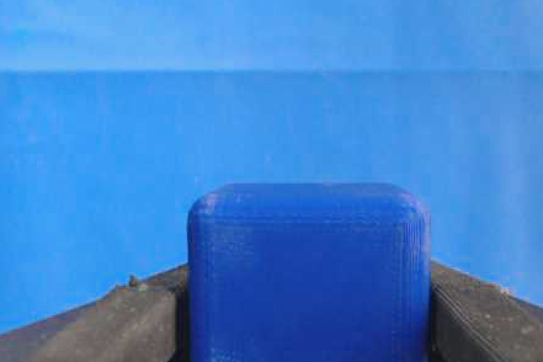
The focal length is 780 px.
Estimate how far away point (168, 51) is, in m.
0.352
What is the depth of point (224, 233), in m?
0.131
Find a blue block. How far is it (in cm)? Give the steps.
Location: (308, 302)
Opposite edges: (189, 301), (430, 301)
Apparent size = 430 - 189 = 241 px
Physical size ≈ 4.1 cm
Depth = focal length × physical size / apparent size = 780 × 4.1 / 241 = 13.3 cm
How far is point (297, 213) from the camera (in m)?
0.132
